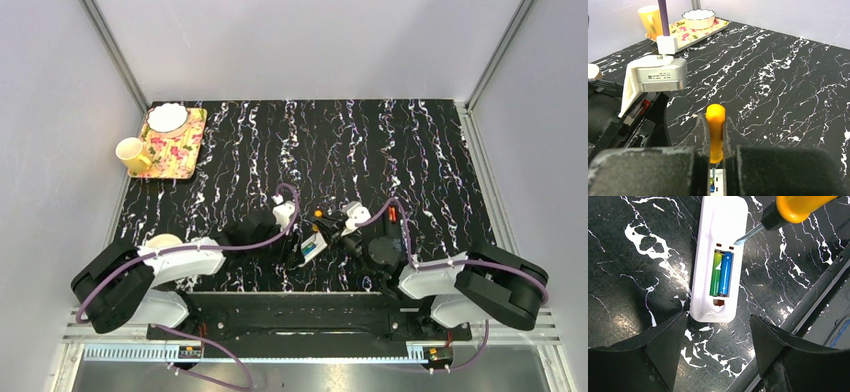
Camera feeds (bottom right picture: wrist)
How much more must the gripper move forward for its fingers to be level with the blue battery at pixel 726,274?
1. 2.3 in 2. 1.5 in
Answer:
2
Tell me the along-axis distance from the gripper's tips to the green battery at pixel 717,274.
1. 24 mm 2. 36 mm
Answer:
2
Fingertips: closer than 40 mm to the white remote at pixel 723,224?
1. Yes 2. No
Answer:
2
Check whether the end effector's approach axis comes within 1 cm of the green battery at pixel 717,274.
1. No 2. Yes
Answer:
1
